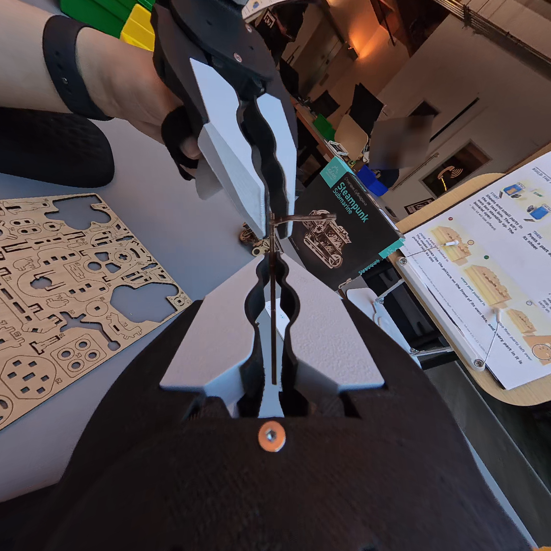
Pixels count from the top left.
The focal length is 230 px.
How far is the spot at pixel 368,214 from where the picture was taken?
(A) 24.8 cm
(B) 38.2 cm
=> B
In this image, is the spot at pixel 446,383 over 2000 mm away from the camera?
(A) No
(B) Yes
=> B
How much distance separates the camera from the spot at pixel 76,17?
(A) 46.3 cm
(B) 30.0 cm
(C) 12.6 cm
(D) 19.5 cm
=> A
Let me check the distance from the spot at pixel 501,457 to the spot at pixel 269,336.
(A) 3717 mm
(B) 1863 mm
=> A
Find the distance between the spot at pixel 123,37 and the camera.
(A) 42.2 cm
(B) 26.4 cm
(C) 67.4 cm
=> A
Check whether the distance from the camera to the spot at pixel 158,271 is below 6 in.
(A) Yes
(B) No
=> B
